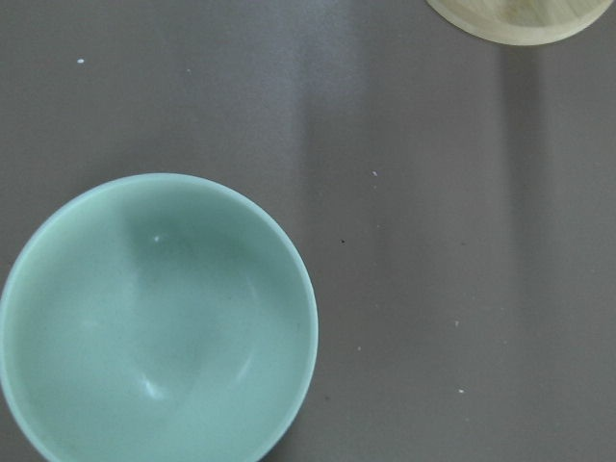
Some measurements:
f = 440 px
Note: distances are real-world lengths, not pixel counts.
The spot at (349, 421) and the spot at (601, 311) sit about 15.9 cm from each other.
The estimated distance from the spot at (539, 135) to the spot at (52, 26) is 29.6 cm.
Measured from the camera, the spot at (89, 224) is 20.4 cm away.
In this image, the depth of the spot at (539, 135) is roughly 26.8 cm.
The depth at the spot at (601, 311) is 25.8 cm.
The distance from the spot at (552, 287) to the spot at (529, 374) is 5.2 cm.
